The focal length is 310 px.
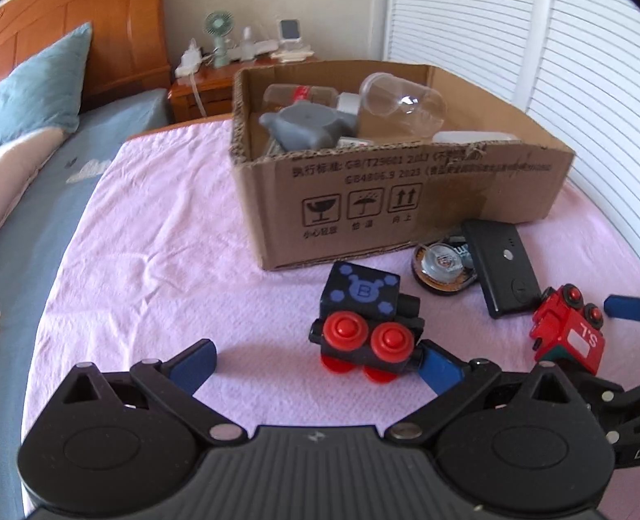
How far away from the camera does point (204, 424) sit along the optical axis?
0.196ft

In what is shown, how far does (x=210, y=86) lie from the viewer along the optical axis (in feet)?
2.262

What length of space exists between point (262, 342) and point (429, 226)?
0.403 feet

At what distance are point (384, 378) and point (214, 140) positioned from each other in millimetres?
290

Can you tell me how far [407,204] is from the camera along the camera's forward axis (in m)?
0.166

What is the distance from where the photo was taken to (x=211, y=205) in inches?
8.92

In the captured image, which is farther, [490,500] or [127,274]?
[127,274]

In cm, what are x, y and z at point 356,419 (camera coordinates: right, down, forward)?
(1.7, 7.3, 12.6)

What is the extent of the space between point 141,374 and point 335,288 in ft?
0.301

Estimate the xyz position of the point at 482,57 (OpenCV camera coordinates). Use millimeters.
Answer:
(419, -526, 576)

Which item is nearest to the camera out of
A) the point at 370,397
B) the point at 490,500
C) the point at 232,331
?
the point at 490,500

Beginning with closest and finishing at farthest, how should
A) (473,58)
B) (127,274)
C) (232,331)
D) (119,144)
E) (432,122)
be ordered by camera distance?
(232,331) < (127,274) < (432,122) < (119,144) < (473,58)

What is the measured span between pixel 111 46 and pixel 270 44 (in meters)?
0.553

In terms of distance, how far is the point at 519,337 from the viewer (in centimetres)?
15.1

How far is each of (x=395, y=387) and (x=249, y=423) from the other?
0.235ft

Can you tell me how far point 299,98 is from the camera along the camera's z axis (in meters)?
0.249

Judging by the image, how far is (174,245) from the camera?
0.196 m

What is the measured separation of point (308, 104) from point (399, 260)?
0.109 meters

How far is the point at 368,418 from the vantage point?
12.6 centimetres

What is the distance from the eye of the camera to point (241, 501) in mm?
37

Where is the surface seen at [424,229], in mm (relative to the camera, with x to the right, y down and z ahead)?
(67, -19, 186)

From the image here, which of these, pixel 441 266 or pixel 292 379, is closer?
pixel 292 379
